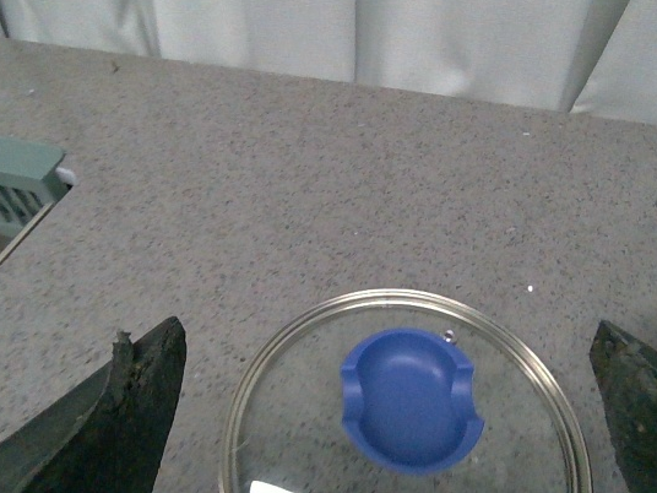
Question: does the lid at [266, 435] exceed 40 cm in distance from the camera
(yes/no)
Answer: No.

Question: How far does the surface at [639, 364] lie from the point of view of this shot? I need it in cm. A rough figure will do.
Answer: 8

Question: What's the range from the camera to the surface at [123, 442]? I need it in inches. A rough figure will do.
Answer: 3

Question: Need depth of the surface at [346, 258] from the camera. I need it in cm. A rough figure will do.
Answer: 31

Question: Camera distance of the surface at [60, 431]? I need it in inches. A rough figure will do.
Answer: 3

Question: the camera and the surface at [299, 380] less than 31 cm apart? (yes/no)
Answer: Yes.

